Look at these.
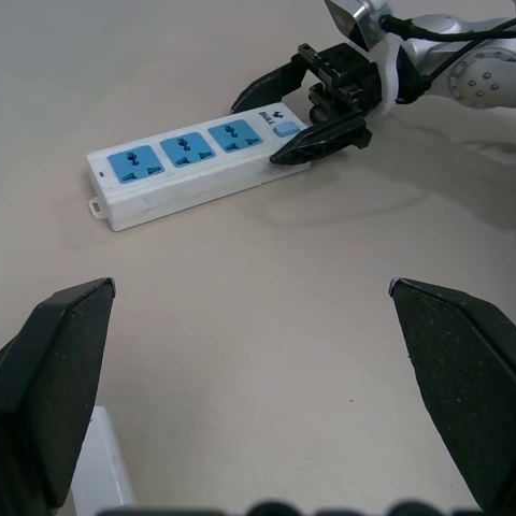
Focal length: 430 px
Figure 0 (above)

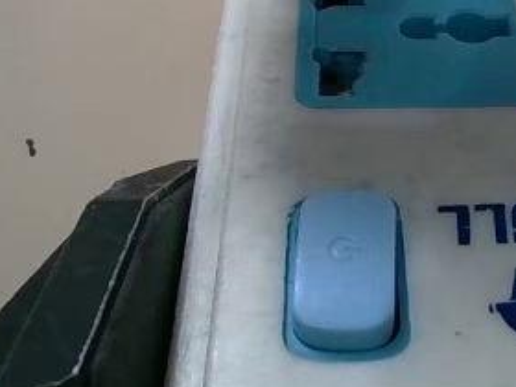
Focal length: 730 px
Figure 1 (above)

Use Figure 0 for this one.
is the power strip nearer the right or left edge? left
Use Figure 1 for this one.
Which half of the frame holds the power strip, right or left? right
